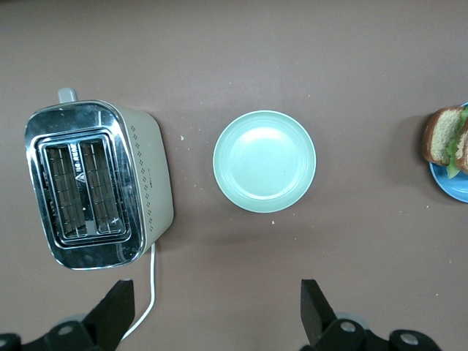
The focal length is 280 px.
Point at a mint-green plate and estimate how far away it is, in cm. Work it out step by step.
Location: (264, 157)
Opposite edges: (213, 161), (315, 161)
Apparent span = 315 − 213 = 102 px
Physical span ≈ 19.9 cm
Distance from the camera = focal length × physical span / apparent span = 280 × 19.9 / 102 = 54.6 cm
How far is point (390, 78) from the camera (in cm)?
54.1
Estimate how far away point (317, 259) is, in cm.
59.6
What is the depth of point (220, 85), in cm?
55.8
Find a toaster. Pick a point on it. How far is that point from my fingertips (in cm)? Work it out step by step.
Where the fingertips would meet: at (218, 285), depth ≈ 16.4 cm
Toaster: at (96, 156), depth ≈ 42.9 cm
Ahead = object depth − fingertip depth = 42.9 − 16.4 = 26.5 cm
Right of the fingertips ≈ -20.2 cm
Down from the fingertips ≈ -9.5 cm
Total distance = √(ahead² + right² + down²) = √(26.5² + (-20.2)² + (-9.5)²) = 34.6 cm
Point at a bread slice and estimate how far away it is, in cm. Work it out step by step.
Location: (442, 127)
Opposite edges: (431, 161), (449, 107)
Apparent span = √((449 − 431)² + (161 − 107)²) = 57 px
Physical span ≈ 9.9 cm
Distance from the camera = focal length × physical span / apparent span = 280 × 9.9 / 57 = 48.6 cm
